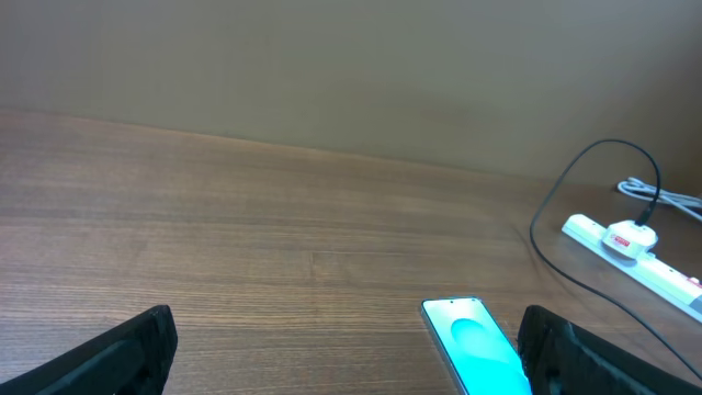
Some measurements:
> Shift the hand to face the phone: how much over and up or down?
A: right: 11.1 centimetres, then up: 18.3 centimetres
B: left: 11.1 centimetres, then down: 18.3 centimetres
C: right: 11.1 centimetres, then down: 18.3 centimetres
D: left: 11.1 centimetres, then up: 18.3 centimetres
C
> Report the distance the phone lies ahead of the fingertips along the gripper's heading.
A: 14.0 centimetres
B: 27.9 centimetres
A
